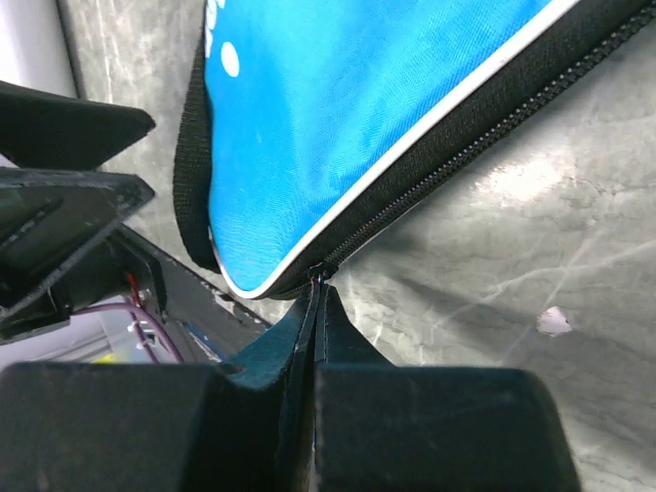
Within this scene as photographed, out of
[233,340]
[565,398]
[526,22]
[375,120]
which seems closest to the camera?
[526,22]

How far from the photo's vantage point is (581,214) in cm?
10.4

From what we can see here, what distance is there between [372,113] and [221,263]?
10.7 cm

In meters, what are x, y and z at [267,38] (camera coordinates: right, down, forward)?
(-0.020, -0.061, 0.118)

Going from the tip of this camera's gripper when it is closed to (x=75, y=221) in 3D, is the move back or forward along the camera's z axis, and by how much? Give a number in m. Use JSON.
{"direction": "forward", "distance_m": 0.024}

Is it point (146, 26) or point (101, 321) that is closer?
point (146, 26)

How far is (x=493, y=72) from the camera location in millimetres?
83

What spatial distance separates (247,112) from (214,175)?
40 mm

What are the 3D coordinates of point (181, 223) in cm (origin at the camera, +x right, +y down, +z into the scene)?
(-6.9, -0.9, 18.1)

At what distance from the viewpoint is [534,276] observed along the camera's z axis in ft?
0.388

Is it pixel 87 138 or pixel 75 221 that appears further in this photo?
pixel 87 138

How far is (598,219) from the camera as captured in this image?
0.332 ft

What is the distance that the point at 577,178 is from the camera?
0.102 metres

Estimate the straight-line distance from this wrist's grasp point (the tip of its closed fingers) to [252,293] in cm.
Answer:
3.3

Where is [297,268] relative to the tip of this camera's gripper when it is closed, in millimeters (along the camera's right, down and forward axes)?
(-8, -10, -5)

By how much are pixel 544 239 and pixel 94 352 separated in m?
0.770

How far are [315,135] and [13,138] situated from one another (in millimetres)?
197

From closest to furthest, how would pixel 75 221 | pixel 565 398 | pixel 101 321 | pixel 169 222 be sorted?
pixel 565 398 → pixel 75 221 → pixel 169 222 → pixel 101 321

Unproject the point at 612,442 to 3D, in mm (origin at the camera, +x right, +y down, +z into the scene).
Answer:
(81, 58, 116)

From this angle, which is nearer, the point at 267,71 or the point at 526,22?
the point at 526,22

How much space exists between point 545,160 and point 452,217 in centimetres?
3.4

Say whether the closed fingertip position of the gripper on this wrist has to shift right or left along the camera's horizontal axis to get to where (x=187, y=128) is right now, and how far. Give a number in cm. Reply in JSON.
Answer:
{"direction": "left", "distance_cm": 5.4}

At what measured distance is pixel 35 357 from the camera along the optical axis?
615 mm

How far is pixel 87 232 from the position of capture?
178mm

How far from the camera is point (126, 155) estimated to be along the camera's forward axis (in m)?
0.352

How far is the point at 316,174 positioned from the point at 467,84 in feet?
0.164

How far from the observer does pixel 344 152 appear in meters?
0.110
